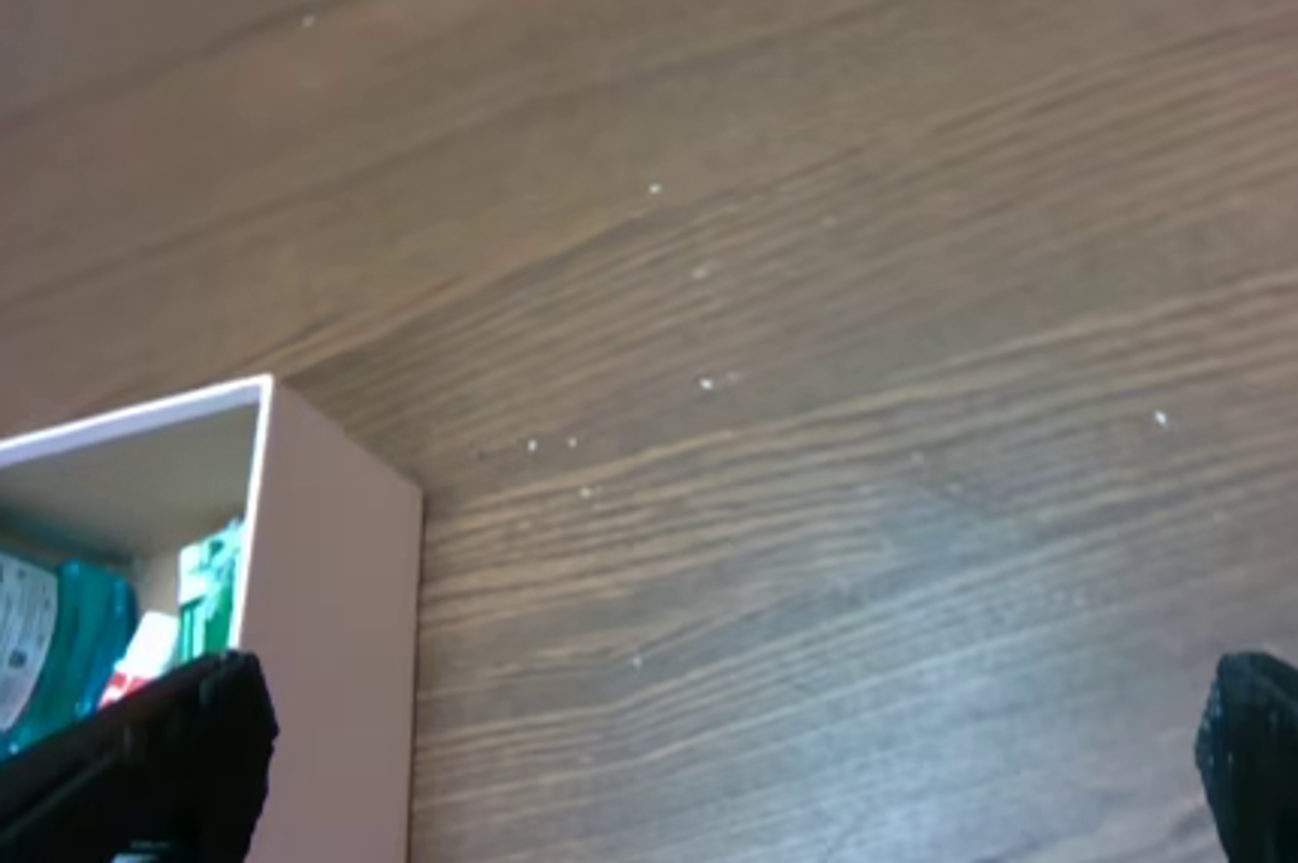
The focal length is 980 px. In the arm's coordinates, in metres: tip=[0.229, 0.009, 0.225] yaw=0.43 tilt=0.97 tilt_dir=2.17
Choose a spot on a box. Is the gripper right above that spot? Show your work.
Box: pixel (116, 487)
Spot straight below the gripper: (911, 849)
Error right in the picture ≈ -0.282 m
Error up in the picture ≈ 0.119 m
Picture right, in the arm's axes = (cos(yaw), sin(yaw)) = (cos(0.43), sin(0.43)) = (0.909, 0.417)
Picture up, in the arm's axes = (-sin(yaw), cos(yaw)) = (-0.417, 0.909)
Move = error right × picture right + error up × picture up = -0.282 × (0.909, 0.417) + 0.119 × (-0.417, 0.909) = (-0.306, -0.009) m
New position = tip + move = (0.229, 0.009) + (-0.306, -0.009) = (-0.077, 0.000) m
Distance to move = √((-0.306)² + (-0.009)²) = 0.306 m
Lined up (within 0.02 m)? 0.306 ≥ 0.02, so no
